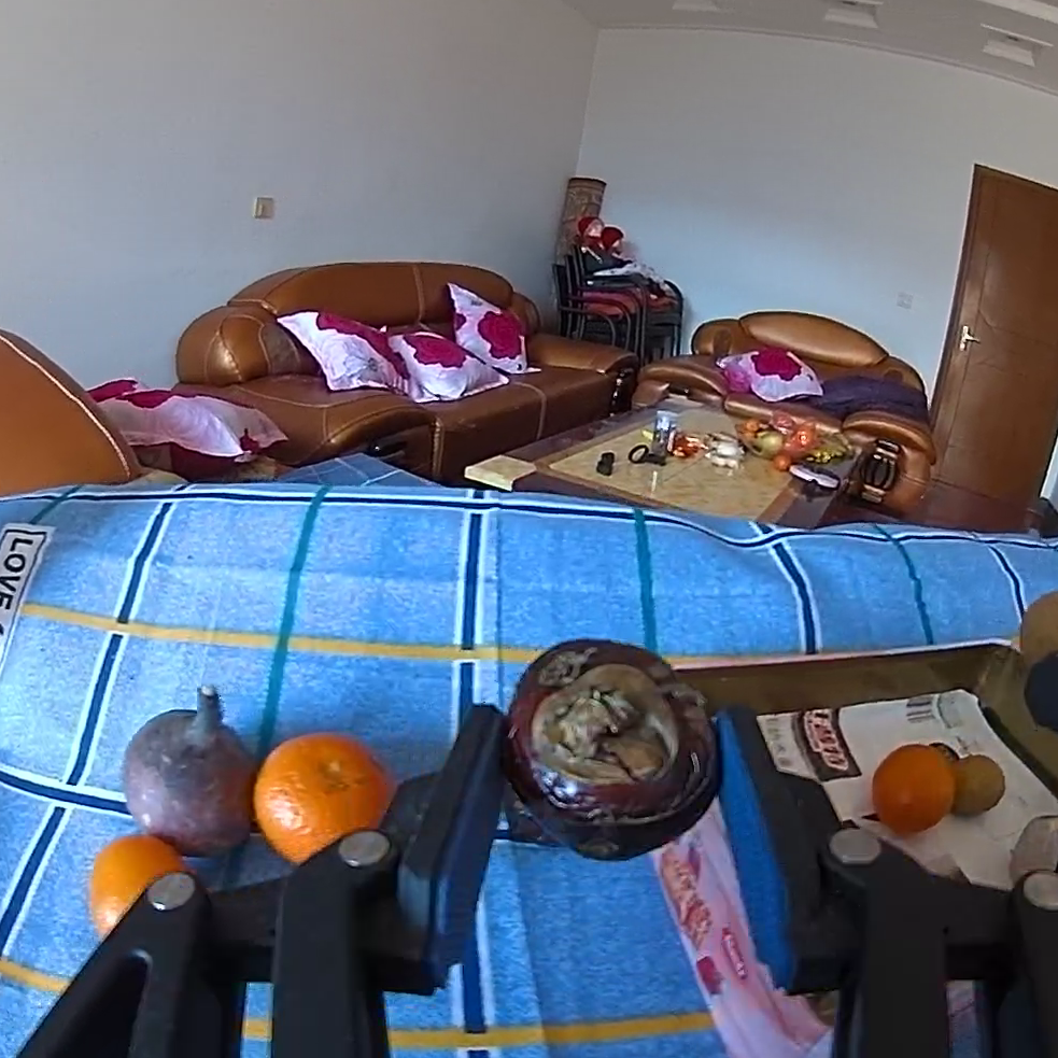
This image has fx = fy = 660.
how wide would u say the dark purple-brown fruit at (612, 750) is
Approximately 35 mm.
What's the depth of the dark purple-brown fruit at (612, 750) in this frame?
Approximately 102 mm.
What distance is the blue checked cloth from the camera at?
Approximately 266 mm.
